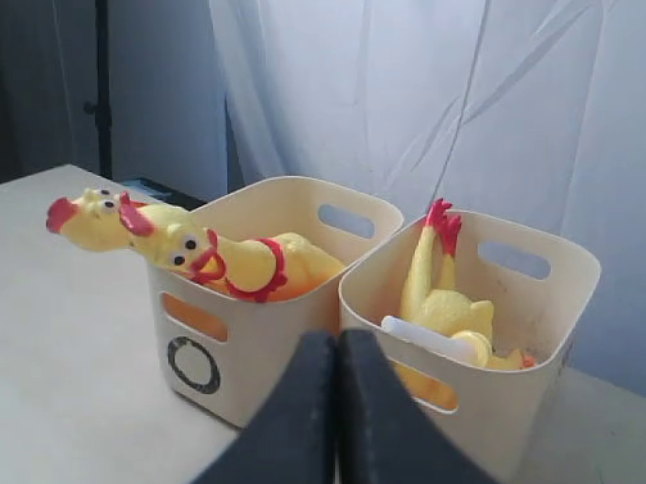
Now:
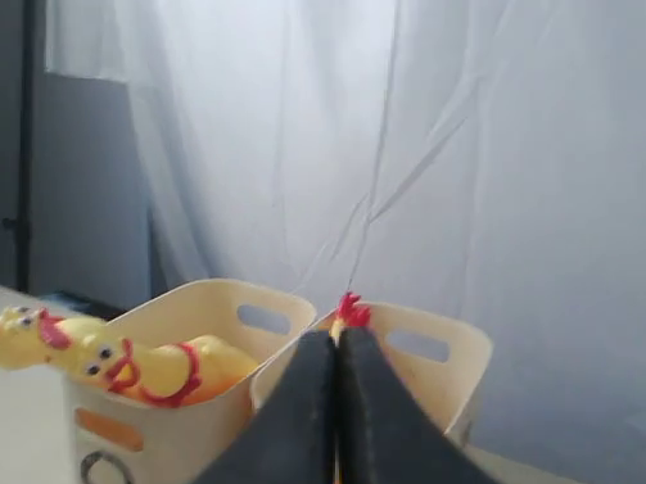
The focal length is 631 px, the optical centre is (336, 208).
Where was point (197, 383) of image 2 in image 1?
[283, 280]
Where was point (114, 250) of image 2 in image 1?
[192, 141]
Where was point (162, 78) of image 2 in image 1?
out of view
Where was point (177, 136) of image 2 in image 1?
[259, 22]
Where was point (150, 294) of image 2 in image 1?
[228, 187]
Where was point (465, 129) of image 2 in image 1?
[587, 20]
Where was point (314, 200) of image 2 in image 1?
[402, 97]
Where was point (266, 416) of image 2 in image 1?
on the gripper
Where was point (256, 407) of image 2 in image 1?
[344, 308]
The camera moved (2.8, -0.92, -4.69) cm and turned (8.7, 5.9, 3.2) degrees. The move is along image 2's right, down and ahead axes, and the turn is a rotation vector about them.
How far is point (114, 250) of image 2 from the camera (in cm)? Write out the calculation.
Same point in image 1: (192, 141)
Lens distortion: small
With the camera's turn undone = (192, 141) rotated by (-8.7, -5.9, -3.2) degrees = (121, 247)
Shift in x = 121 − 114 = 7 px, too small to triangulate
Estimated depth ≈ 138.2 cm
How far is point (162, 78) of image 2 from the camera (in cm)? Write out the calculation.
Same point in image 1: out of view, so can't triangulate
Estimated depth ≈ 101.6 cm
